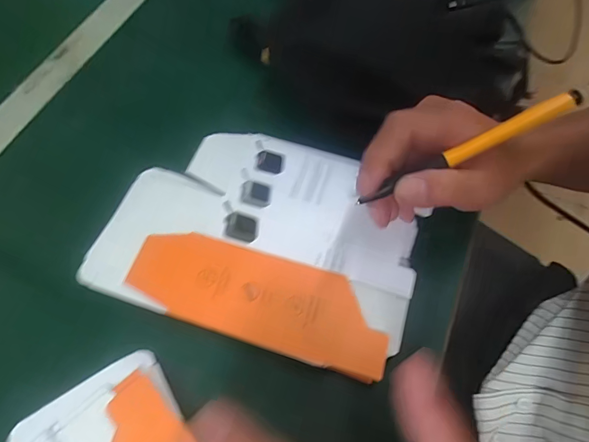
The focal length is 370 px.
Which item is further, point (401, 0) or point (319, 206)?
point (401, 0)

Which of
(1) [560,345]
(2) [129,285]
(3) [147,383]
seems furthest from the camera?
(1) [560,345]

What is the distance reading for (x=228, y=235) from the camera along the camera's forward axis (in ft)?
0.898

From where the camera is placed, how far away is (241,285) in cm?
25.6

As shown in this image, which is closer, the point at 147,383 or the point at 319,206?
the point at 147,383

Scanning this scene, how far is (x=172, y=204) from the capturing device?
288mm

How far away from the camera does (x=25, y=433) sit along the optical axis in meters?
0.228

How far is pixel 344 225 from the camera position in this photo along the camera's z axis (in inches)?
10.89

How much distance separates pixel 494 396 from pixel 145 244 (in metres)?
0.334

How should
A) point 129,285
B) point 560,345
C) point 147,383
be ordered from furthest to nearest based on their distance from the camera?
point 560,345
point 129,285
point 147,383

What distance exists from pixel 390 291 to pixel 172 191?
0.184m

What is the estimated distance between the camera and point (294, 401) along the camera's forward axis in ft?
0.822

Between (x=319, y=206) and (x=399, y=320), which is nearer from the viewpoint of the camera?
(x=399, y=320)

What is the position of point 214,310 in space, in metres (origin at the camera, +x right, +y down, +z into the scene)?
(-0.054, 0.061, 0.249)

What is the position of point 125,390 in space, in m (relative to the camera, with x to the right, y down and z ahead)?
(-0.106, 0.106, 0.231)

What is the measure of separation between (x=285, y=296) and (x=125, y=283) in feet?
0.372

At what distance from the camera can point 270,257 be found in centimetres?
26.5

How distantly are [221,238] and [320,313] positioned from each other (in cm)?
9.0

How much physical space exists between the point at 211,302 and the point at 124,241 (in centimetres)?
8.4

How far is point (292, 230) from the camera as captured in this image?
0.903ft

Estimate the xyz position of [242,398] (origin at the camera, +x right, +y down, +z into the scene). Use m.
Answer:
(-0.035, 0.120, 0.249)

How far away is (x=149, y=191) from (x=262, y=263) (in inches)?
4.37

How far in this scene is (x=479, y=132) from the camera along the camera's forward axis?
0.209m
